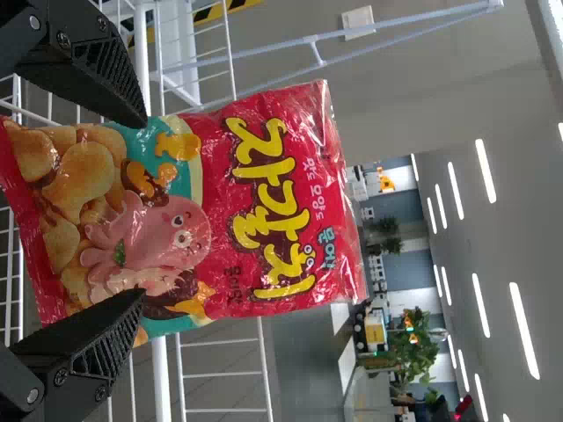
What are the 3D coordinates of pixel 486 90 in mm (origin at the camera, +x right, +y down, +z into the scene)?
(780, -442, 1296)

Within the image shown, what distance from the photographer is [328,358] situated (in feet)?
16.324

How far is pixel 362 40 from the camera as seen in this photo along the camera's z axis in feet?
4.457

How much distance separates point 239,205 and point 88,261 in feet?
0.311

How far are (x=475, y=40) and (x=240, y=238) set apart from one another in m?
1.367

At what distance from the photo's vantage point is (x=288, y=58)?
1.443 m

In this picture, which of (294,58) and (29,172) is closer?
(29,172)

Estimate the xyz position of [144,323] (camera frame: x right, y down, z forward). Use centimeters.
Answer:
(-9.0, 7.7, 22.7)

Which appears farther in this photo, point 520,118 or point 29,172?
point 520,118

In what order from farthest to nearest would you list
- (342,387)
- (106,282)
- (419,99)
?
(342,387), (419,99), (106,282)

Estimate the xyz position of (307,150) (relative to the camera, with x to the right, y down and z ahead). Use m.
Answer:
(0.019, -0.040, 0.245)

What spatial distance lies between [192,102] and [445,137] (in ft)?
4.077

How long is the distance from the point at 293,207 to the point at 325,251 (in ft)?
0.130

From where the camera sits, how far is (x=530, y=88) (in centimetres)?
132.8

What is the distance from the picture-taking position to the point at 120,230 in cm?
20.6

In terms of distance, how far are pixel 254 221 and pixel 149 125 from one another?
0.292ft

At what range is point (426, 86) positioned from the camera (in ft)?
4.111

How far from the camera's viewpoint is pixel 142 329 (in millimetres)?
229

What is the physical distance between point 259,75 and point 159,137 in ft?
4.488

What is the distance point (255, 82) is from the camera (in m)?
1.478

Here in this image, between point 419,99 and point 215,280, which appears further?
point 419,99

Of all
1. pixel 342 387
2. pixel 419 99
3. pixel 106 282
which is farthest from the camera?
pixel 342 387

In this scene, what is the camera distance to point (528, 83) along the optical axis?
1278mm
